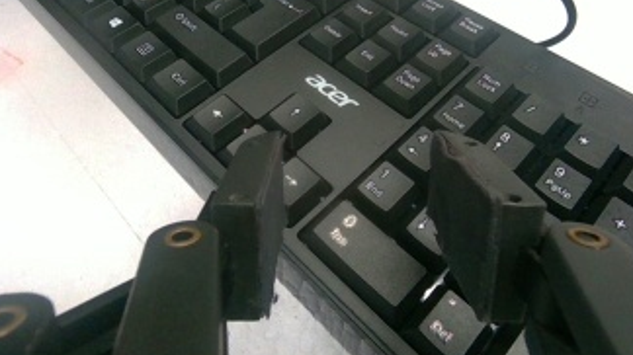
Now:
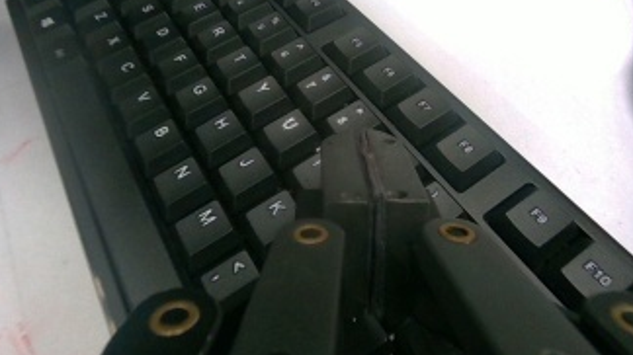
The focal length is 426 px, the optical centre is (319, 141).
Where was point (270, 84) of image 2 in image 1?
out of view
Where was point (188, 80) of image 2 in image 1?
out of view
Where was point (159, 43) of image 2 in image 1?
out of view
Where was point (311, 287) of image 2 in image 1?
on the gripper
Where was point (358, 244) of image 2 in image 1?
on the gripper
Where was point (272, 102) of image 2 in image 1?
out of view
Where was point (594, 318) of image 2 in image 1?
on the gripper
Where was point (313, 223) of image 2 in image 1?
on the gripper
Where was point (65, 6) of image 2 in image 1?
out of view
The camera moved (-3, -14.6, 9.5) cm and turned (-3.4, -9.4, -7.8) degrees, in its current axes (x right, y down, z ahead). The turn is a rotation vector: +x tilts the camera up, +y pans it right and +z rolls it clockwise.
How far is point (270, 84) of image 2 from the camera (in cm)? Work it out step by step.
In image 1: out of view, so can't triangulate
Estimated depth ≈ 15.1 cm
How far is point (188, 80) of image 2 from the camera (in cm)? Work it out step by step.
In image 1: out of view, so can't triangulate
Estimated depth ≈ 15.7 cm
